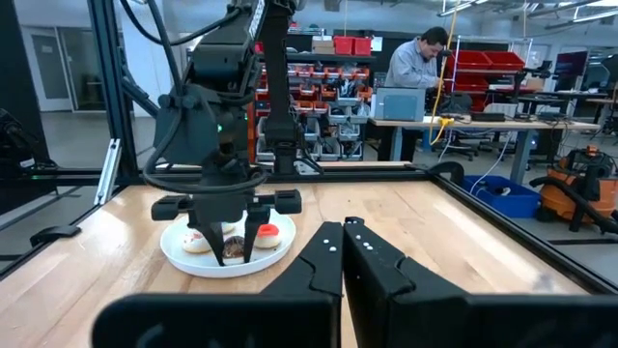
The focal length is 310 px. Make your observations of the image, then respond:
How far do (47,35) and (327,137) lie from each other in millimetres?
4492

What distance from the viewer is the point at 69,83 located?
445.9cm

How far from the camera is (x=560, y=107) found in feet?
10.949

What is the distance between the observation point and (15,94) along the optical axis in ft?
7.426

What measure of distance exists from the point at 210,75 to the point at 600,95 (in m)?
4.873

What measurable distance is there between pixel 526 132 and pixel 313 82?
6.097ft

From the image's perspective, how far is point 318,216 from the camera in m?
0.571

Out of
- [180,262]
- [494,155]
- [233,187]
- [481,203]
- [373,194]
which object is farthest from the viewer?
[494,155]

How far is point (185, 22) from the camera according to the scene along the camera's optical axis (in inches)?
171.82

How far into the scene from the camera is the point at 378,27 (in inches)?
180.63

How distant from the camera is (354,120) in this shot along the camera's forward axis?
7.564 feet

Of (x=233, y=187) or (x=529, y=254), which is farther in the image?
(x=529, y=254)

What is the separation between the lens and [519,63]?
10.538 ft

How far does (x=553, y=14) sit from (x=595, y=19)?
554mm

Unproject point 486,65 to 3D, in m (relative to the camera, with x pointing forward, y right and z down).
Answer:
(3.245, 1.835, -1.153)

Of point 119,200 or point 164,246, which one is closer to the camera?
point 164,246

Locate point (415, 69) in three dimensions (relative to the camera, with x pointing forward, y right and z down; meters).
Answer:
(2.324, 0.783, -0.794)
